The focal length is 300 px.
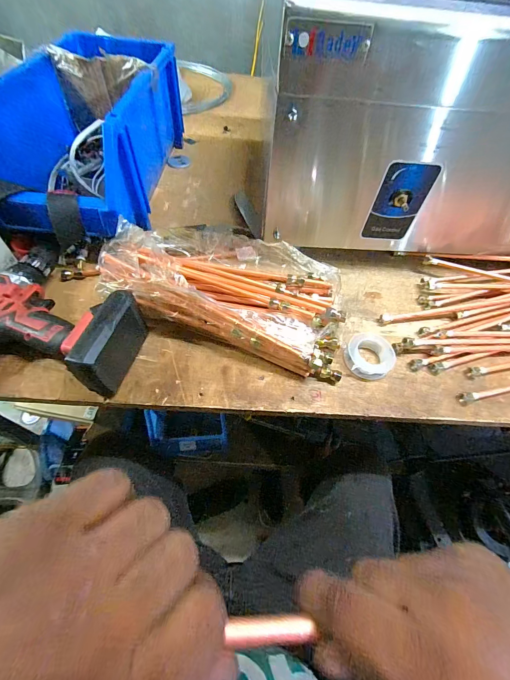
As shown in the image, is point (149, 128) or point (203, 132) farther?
point (203, 132)

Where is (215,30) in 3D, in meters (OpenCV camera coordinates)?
(-0.133, -1.044, 0.990)

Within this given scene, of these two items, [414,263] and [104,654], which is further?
[414,263]

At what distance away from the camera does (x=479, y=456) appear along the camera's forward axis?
705 mm

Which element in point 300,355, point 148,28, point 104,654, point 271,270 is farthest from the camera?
point 148,28

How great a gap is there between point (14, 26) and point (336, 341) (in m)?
1.573

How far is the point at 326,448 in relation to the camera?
2.894 feet

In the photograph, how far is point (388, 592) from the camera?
13.4cm

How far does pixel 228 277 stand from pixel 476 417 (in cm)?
36.4

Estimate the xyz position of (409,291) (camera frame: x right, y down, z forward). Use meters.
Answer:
(0.250, -0.080, 0.478)

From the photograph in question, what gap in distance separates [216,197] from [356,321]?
0.378 m

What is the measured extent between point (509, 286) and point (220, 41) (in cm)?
119.5

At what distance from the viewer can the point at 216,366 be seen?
38.3cm

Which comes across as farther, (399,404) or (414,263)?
(414,263)

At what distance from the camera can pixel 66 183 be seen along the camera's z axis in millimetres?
542

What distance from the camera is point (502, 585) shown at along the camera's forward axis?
12.9cm

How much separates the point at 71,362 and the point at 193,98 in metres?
0.908

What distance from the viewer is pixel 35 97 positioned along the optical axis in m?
0.477

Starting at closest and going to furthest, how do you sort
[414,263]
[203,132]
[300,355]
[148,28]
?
[300,355] < [414,263] < [203,132] < [148,28]

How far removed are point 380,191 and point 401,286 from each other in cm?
15.4

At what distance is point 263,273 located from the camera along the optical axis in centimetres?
43.7

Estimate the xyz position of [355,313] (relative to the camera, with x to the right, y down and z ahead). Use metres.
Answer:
(0.153, -0.041, 0.449)

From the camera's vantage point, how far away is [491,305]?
18.20 inches
